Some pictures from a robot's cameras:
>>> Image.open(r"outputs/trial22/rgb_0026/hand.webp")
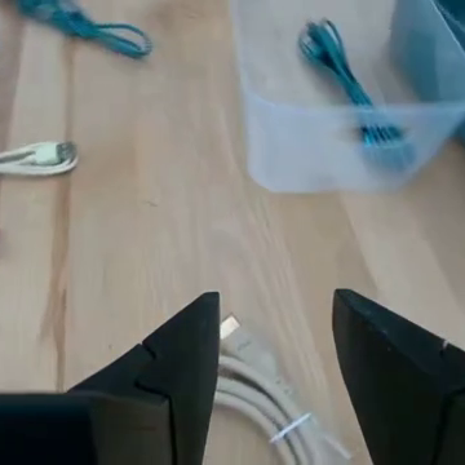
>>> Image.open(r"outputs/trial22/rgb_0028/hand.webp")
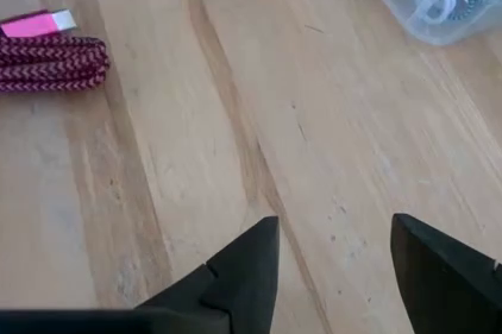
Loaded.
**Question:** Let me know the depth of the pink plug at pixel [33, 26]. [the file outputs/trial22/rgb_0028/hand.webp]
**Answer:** Maybe 14.5 centimeters.

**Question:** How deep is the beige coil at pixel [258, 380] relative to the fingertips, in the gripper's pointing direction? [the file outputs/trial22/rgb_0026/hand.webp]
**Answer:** 9.0 centimeters more.

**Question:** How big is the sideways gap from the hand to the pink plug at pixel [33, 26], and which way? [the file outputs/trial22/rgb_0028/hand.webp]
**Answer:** I'd say 11.2 centimeters to the left.

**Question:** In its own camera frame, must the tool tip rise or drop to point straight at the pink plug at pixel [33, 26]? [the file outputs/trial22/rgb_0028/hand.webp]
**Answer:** Should be up.

